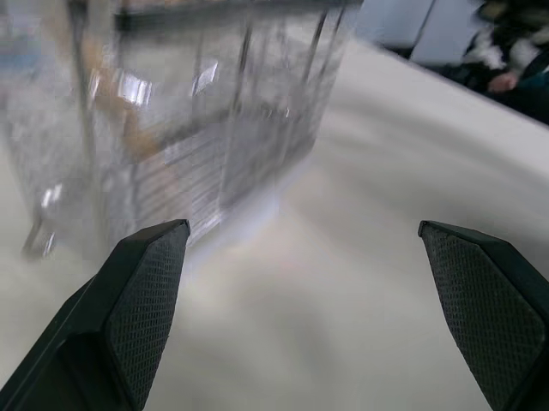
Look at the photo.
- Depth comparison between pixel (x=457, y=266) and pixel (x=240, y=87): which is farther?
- pixel (x=240, y=87)
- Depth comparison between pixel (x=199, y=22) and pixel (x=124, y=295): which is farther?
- pixel (x=199, y=22)
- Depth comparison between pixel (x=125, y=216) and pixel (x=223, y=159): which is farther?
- pixel (x=223, y=159)
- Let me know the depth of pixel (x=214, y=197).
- 0.202 metres
